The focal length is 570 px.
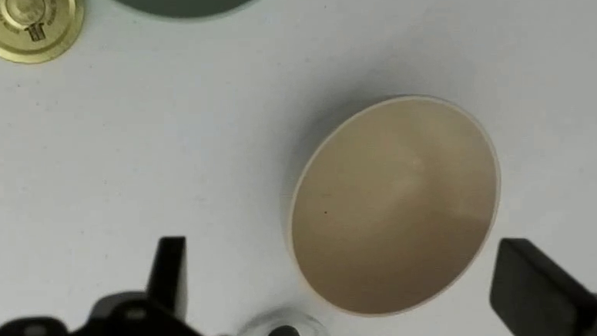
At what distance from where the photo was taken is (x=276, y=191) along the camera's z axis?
0.415m

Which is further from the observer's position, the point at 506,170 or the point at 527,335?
the point at 506,170

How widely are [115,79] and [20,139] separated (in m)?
0.070

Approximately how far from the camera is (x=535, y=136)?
48.9 centimetres

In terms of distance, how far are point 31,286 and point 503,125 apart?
1.240ft

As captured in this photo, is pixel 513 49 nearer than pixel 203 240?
No

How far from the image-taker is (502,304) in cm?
16.1

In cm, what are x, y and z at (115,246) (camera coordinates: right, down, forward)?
(-12.7, 5.5, 38.2)

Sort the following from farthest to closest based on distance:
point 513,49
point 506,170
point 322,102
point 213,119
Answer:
point 506,170, point 513,49, point 322,102, point 213,119

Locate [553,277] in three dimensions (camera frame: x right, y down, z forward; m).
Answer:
(0.060, 0.026, 0.139)

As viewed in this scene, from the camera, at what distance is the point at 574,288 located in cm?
13.4

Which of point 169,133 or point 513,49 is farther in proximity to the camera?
point 513,49

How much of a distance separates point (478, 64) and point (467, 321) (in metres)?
0.230

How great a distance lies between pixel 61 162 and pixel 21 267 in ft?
0.258

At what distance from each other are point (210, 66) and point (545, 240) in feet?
1.126

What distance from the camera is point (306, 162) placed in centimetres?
36.2

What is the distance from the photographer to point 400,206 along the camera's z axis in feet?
1.432

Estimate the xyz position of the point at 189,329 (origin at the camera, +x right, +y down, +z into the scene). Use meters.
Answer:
(-0.021, 0.031, 0.107)

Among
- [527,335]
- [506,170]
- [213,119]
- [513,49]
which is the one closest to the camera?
[527,335]

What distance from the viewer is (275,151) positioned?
1.332 feet

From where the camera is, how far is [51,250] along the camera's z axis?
366mm

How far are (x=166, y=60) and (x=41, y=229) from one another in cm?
13.9

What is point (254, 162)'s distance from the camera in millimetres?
402
